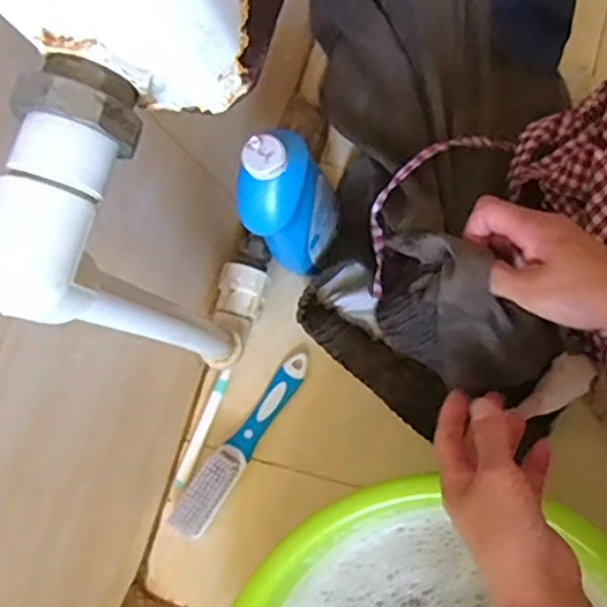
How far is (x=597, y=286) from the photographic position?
0.380m

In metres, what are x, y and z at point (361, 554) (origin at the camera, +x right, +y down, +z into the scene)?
(0.051, 0.207, 0.548)

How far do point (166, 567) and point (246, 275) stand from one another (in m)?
0.274

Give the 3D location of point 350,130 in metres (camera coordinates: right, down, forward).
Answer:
(0.047, -0.165, 0.632)

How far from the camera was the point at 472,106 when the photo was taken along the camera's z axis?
584 mm

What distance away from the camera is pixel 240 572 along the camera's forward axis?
634mm

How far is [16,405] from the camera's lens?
0.432m

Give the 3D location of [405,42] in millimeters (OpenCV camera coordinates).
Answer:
(104, -261, 648)

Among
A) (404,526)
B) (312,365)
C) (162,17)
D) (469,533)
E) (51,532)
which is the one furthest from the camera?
(312,365)

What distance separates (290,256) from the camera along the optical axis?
24.00 inches

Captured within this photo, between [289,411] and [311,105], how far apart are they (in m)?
0.313

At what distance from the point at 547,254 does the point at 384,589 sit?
31.6cm

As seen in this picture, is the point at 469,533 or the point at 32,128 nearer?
the point at 32,128

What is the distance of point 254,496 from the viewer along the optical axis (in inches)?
24.94

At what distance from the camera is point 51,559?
19.26 inches

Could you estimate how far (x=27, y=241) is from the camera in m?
0.263

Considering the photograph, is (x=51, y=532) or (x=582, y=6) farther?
(x=582, y=6)

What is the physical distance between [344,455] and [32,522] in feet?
0.866

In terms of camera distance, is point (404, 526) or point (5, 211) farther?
point (404, 526)

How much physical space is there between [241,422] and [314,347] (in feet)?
0.342

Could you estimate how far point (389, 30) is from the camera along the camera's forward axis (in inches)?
25.92

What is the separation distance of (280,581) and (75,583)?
15.0 centimetres

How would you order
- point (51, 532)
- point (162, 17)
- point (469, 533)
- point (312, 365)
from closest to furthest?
point (162, 17)
point (469, 533)
point (51, 532)
point (312, 365)
